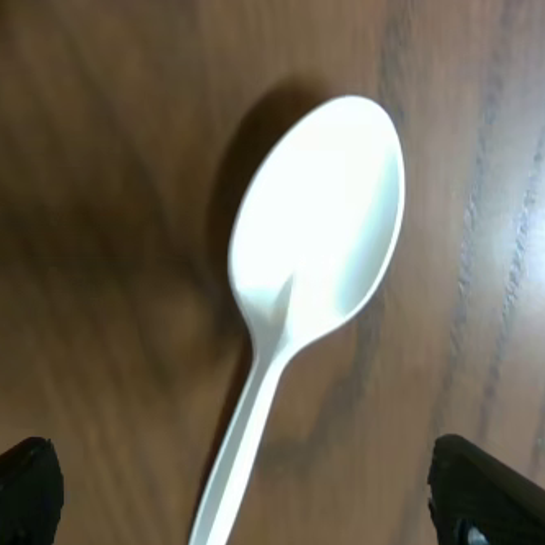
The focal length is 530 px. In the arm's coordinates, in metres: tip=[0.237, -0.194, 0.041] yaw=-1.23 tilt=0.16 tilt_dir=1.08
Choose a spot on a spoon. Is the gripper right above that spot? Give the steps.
Spoon: pixel (323, 205)
Where the gripper would land: (255, 360)
Offset right in the image ~ 0.016 m
Offset up in the image ~ 0.041 m
Image right, in the arm's axes = (cos(yaw), sin(yaw)) = (cos(-1.23), sin(-1.23)) = (0.334, -0.942)
Image up, in the arm's axes = (-sin(yaw), cos(yaw)) = (0.942, 0.334)
Move = offset right * image right + offset up * image up = 0.016 * (0.334, -0.942) + 0.041 * (0.942, 0.334) = (0.044, -0.001) m
New position = tip + move = (0.237, -0.194) + (0.044, -0.001) = (0.281, -0.195) m
Distance to move = sqrt(0.044**2 + (-0.001)**2) = 0.044 m
Lined up (within 0.02 m)? 0.044 >= 0.02, so no
